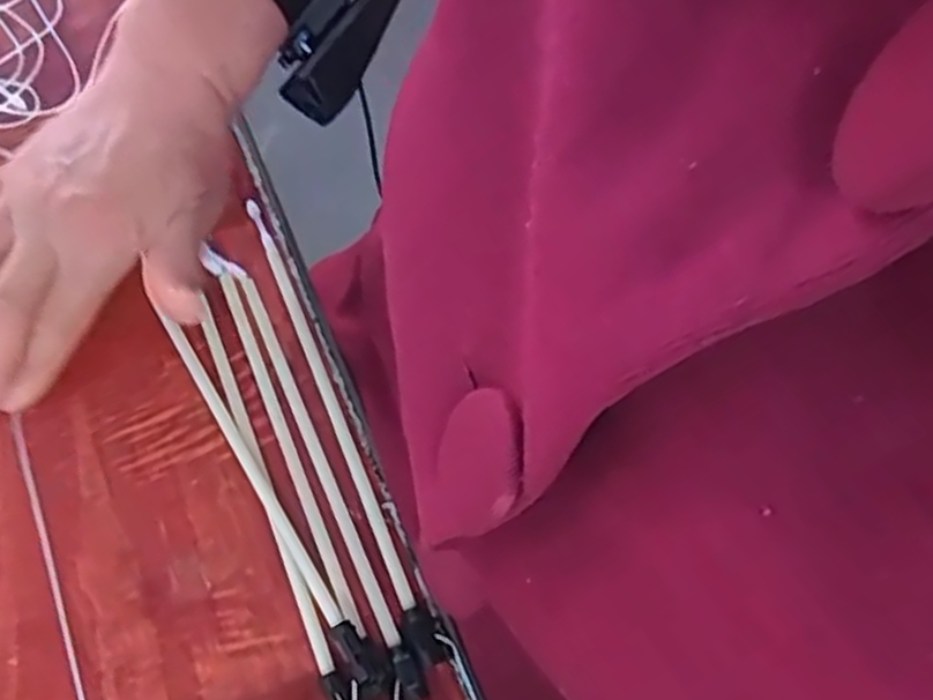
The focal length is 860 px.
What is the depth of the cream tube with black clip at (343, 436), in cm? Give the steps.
Opposite edges: (246, 201), (405, 616)
Actual size ≈ 19.3 cm
Size in pixels = √((405 - 246)² + (616 - 201)²) = 444 px
Depth = focal length · actual size / size in pixels = 860 · 19.3 / 444 = 37.4 cm
